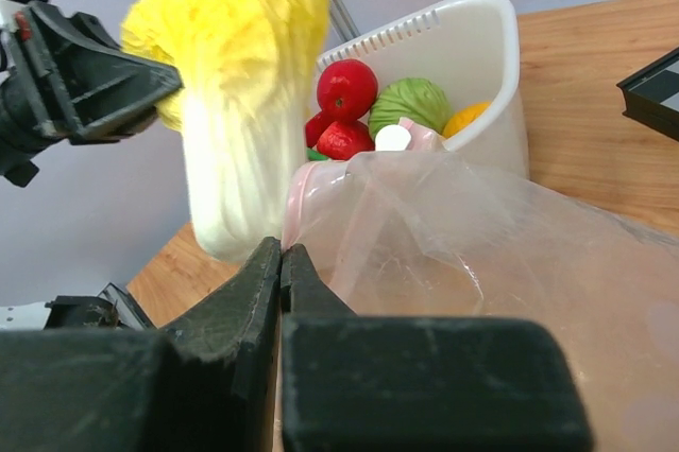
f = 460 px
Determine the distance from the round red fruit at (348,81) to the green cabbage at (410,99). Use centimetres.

7.9 cm

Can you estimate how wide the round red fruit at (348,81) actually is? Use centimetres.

7.3 cm

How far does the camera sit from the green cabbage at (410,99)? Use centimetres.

53.0 cm

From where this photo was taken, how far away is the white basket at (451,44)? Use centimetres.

53.2 cm

